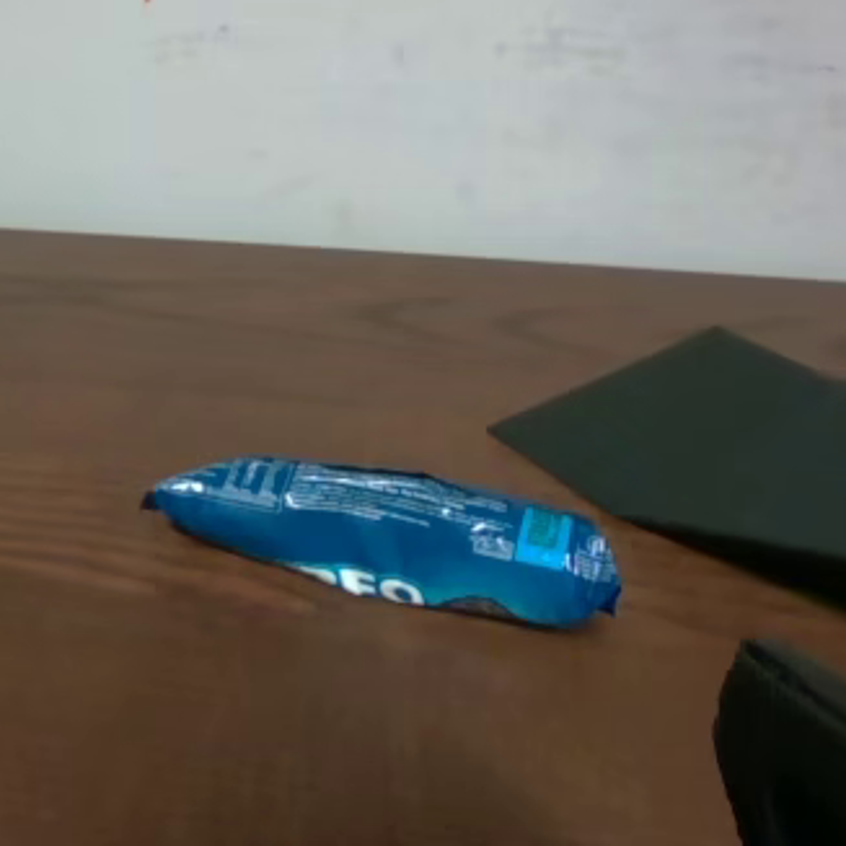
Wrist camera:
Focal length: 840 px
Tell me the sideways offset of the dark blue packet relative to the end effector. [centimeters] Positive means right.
3.3
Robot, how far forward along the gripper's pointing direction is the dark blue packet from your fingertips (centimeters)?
18.4
